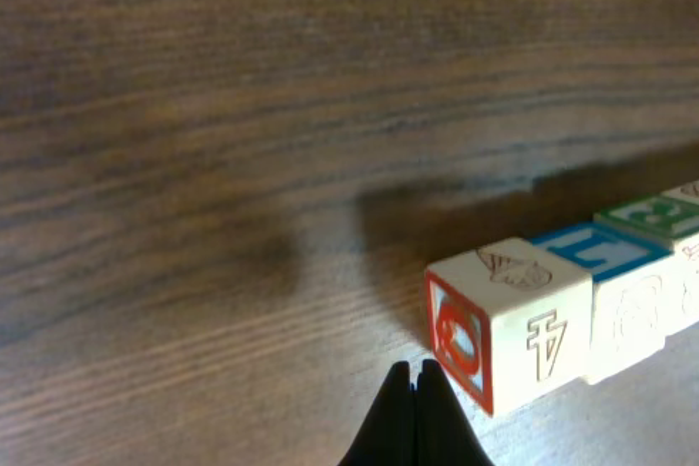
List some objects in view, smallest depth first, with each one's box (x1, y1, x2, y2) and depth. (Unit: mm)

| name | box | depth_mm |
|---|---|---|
| wooden alphabet block | [426, 238, 592, 415] | 101 |
| wooden alphabet block | [531, 224, 682, 385] | 116 |

